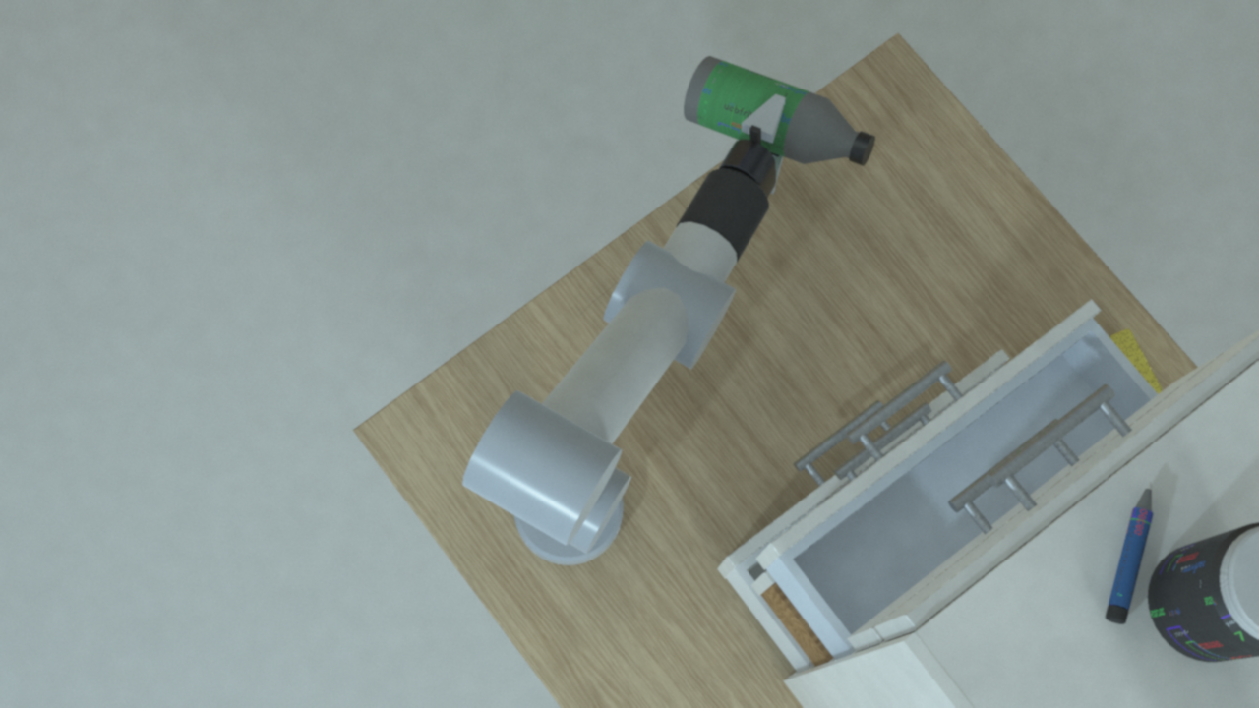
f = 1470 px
The marker at x=1130, y=559 appears at a camera distance of 0.9 metres.
The bottle at x=799, y=124 lies at roughly 1.4 metres from the camera.
The range from the camera to the surface at x=33, y=505 is 2.2 metres.
Relative to the camera, the surface at x=449, y=248 sits at a depth of 2.3 metres.
The distance between the lens and the surface at x=749, y=594 is 1.4 metres.
The surface at x=779, y=640 sits 1.4 metres from the camera.
